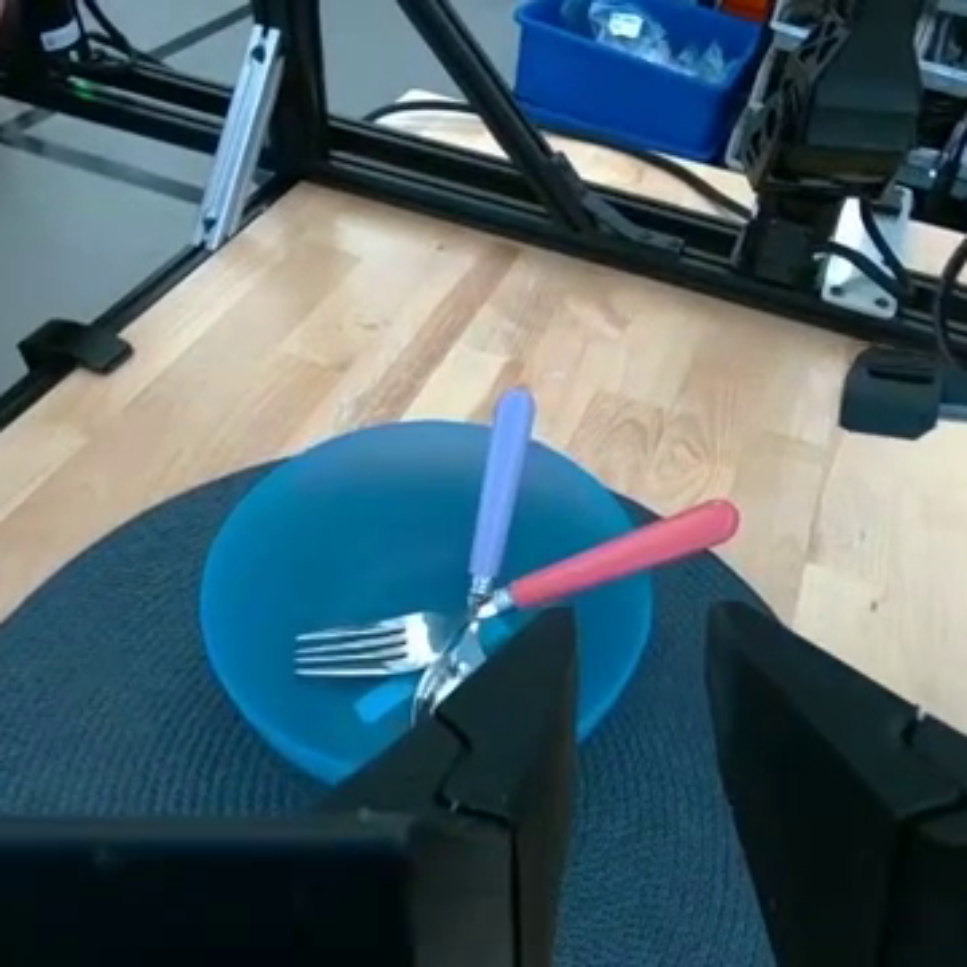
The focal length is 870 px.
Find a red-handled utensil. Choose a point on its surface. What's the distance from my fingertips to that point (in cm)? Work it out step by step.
Where the fingertips would meet: at (637, 637), depth ≈ 10.9 cm
Red-handled utensil: at (616, 560), depth ≈ 34.6 cm
Ahead = object depth - fingertip depth = 34.6 - 10.9 = 23.7 cm
Right of the fingertips ≈ 1.4 cm
Down from the fingertips ≈ 1.0 cm
Straight-line distance = √(ahead² + right² + down²) = √(23.7² + 1.4² + 1.0²) = 23.8 cm
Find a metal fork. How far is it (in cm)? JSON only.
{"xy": [385, 646], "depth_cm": 37.5}
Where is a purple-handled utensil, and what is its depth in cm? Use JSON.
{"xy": [495, 498], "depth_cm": 37.5}
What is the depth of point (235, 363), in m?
0.509
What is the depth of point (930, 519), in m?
0.477
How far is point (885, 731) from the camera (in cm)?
7.0
